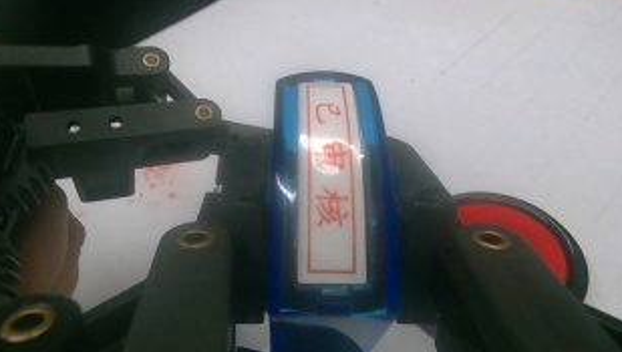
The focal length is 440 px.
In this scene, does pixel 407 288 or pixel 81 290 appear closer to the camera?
pixel 407 288

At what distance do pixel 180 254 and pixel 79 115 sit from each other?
0.044 metres

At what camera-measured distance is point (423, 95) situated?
0.286 meters

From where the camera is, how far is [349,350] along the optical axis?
0.090 meters

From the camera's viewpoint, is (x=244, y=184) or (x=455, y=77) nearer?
(x=244, y=184)

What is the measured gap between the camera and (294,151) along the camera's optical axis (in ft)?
0.281

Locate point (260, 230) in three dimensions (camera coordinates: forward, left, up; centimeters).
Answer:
(7.7, 0.9, -1.0)

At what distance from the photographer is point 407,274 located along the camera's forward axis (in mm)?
80

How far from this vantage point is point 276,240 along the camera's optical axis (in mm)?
80

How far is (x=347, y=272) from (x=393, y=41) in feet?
0.962

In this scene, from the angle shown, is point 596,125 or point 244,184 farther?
point 596,125

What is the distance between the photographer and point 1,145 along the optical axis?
101 mm

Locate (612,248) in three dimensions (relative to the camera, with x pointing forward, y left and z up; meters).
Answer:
(0.191, -0.126, -0.030)

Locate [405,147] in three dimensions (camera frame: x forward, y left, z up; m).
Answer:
(0.097, -0.020, 0.006)

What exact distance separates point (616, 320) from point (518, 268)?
0.020 meters

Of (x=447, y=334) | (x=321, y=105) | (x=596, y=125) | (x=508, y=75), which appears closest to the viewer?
(x=447, y=334)

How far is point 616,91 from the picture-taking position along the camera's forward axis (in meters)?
0.260

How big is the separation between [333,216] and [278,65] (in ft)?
0.911

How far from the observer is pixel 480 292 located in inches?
2.47

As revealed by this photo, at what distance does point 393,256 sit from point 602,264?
5.94 inches

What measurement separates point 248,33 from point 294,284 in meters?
0.351

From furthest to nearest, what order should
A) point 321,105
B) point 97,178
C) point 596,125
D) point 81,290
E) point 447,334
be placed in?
point 596,125, point 81,290, point 97,178, point 321,105, point 447,334

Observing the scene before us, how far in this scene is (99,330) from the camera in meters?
0.064
